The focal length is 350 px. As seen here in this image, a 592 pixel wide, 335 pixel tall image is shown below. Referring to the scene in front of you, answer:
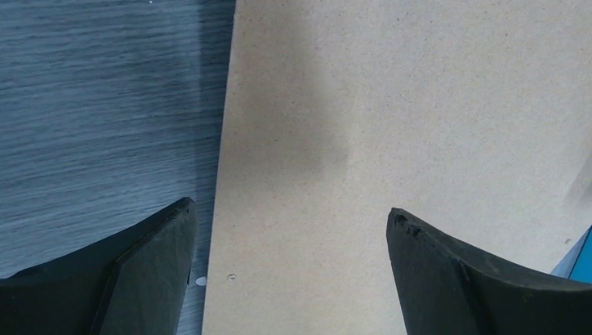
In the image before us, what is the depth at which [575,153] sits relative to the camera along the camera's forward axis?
0.222 m

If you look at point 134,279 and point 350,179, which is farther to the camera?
point 350,179

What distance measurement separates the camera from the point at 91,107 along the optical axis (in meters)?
0.147

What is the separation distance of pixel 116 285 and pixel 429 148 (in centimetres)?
15.5

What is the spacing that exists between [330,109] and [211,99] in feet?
0.179

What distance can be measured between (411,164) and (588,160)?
0.463 ft

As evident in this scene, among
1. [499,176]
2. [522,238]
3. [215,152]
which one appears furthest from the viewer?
[522,238]

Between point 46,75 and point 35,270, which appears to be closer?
point 35,270

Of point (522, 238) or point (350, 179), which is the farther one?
point (522, 238)

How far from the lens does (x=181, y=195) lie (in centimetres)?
17.9

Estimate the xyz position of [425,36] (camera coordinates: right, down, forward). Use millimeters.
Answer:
(54, -55, 145)

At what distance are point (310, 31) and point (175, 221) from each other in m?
0.084

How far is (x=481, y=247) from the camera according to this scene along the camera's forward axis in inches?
10.05

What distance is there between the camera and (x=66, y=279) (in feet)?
0.219

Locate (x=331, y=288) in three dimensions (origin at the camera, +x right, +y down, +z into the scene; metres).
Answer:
(0.023, 0.079, 0.230)

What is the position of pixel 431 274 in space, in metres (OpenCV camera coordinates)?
(0.039, 0.030, 0.100)

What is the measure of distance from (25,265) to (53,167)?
0.056m

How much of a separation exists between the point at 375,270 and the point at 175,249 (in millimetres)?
152

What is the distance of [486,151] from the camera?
0.198m

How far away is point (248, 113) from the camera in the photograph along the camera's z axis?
142 millimetres

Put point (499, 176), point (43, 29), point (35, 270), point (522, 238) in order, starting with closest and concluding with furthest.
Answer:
point (35, 270) → point (43, 29) → point (499, 176) → point (522, 238)

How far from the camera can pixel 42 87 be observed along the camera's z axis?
13.8cm

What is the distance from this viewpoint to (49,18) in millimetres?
129
